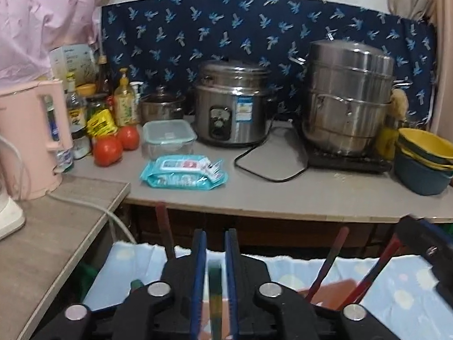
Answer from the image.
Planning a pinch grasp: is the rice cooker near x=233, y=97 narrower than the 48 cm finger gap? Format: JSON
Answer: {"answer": true}
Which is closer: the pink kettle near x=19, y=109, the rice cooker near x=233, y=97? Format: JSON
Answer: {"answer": "pink kettle"}
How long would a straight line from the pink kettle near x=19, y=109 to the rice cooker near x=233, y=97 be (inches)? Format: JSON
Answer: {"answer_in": 22.4}
